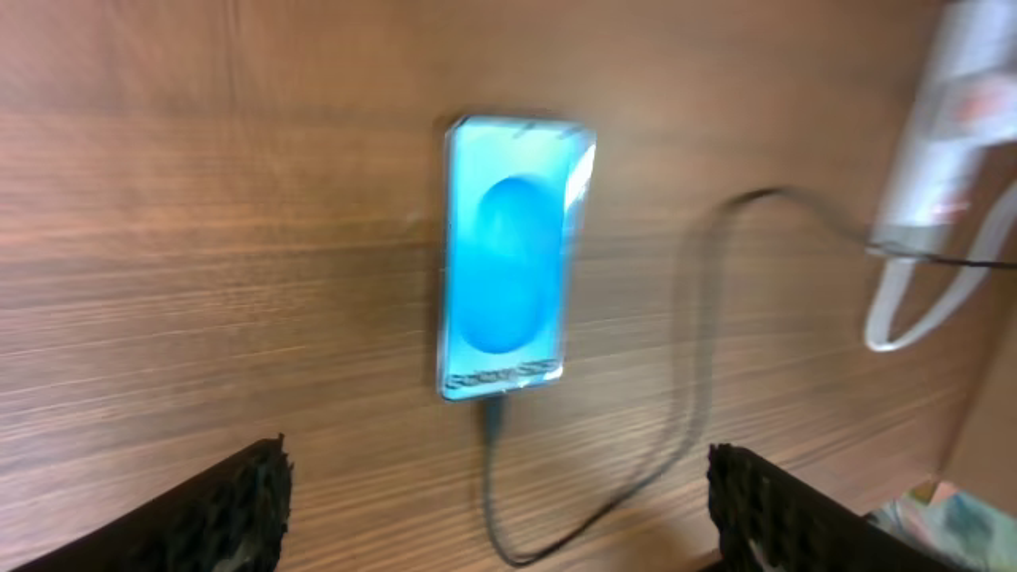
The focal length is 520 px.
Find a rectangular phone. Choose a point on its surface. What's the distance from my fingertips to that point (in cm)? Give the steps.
Where the fingertips would meet: pixel (504, 469), depth ≈ 9.5 cm
Rectangular phone: pixel (520, 159), depth ≈ 24.7 cm
Ahead = object depth - fingertip depth = 24.7 - 9.5 = 15.2 cm
Right of the fingertips ≈ 0.6 cm
Down from the fingertips ≈ -9.5 cm
Distance = sqrt(ahead^2 + right^2 + down^2) = sqrt(15.2^2 + 0.6^2 + (-9.5)^2) = 17.9 cm
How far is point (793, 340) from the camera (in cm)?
44.0
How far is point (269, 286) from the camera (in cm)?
21.9
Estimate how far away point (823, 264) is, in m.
0.425
